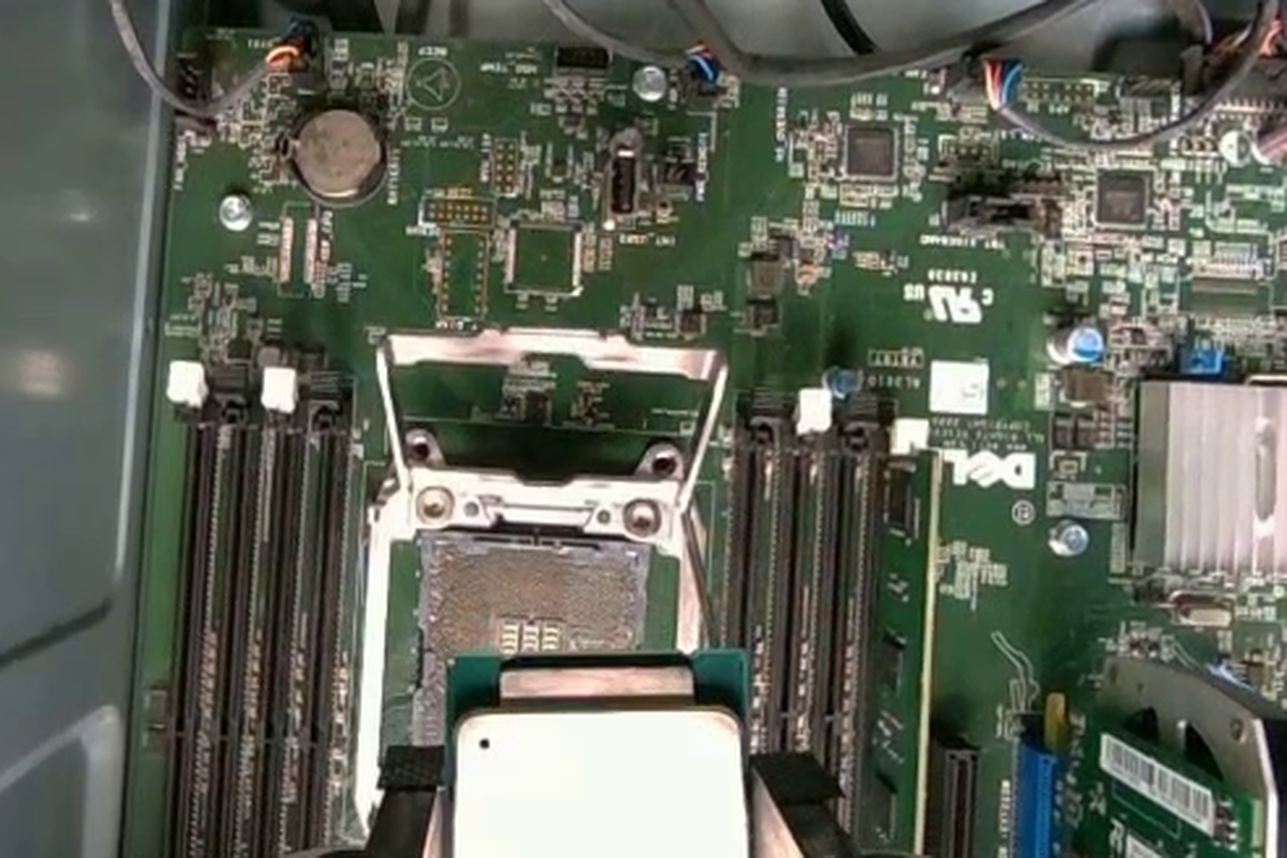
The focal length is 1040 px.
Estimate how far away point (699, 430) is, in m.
0.233
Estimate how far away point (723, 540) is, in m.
0.234
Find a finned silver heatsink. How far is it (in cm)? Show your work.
Pixel: (1243, 466)
Edge pixels: (1245, 574), (1250, 386)
Apparent size = sqrt((1250 - 1245)**2 + (574 - 386)**2) = 188 px
Real size ~ 4.1 cm
Depth = focal length * real size / apparent size = 1040 * 4.1 / 188 = 22.7 cm
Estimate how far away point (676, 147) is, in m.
0.239
